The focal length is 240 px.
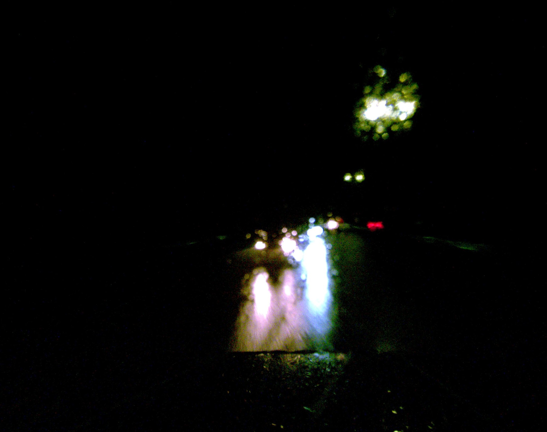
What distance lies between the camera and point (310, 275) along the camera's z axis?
7.53m

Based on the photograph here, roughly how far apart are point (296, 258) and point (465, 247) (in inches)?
226

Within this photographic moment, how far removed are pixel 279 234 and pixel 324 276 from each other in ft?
10.2

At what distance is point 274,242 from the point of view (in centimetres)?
1002

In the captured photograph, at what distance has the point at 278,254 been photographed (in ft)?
30.9

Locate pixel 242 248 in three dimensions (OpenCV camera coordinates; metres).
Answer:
(-2.24, 2.31, 17.18)

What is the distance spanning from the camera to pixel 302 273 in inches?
314

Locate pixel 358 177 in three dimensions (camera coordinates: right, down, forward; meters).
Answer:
(16.48, -7.41, 47.71)

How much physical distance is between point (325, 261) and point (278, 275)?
2.07 m

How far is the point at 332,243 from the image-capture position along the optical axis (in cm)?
1839

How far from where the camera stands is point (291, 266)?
30.4 feet

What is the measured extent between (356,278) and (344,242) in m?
12.0

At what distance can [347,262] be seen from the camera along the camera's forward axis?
956 cm

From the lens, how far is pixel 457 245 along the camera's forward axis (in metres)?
8.26

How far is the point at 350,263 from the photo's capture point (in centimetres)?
949

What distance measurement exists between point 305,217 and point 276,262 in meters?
56.3

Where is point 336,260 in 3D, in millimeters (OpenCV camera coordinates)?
(2682, 1891, 10203)

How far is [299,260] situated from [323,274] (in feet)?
10.2
